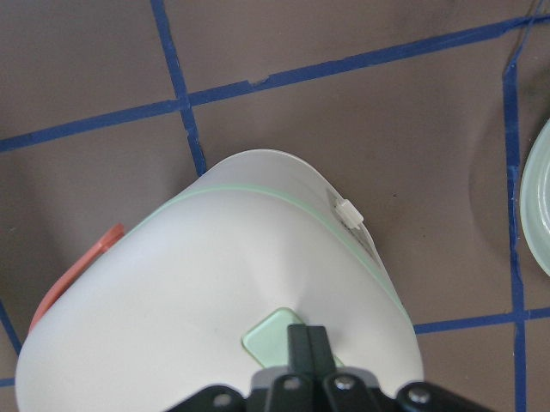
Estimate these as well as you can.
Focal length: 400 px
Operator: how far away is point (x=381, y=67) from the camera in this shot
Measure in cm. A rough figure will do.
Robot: 29
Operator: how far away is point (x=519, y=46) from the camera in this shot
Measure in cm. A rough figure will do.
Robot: 28
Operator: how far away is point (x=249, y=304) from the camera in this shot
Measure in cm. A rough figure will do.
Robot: 16
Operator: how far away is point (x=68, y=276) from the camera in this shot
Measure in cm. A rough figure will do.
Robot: 23
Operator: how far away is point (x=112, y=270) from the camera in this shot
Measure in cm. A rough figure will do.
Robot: 16
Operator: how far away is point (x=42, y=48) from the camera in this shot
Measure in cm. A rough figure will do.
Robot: 31
